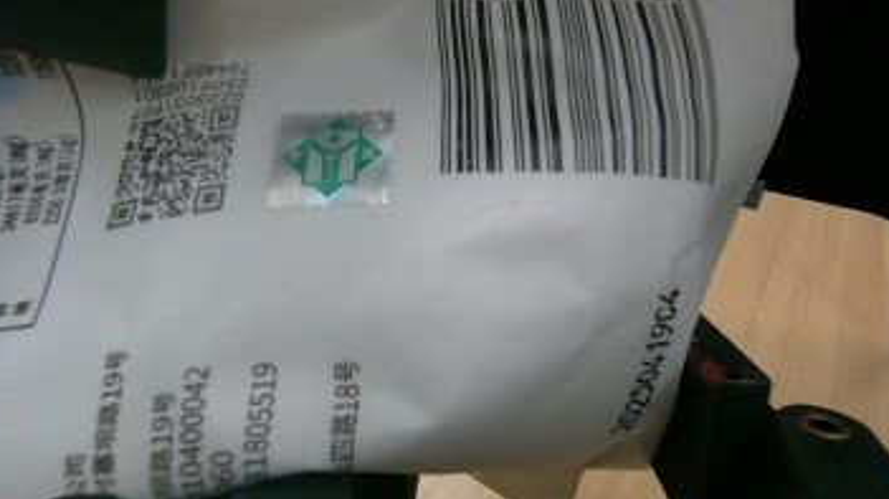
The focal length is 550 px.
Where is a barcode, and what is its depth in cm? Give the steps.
Location: (578, 89)
Opposite edges: (441, 89), (712, 89)
Span in pixels = 712 − 441 = 271 px
True span ≈ 2.9 cm
Distance = focal length × true span / span in pixels = 550 × 2.9 / 271 = 5.9 cm
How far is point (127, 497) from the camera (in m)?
0.06
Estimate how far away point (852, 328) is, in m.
0.26
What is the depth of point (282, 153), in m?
0.06
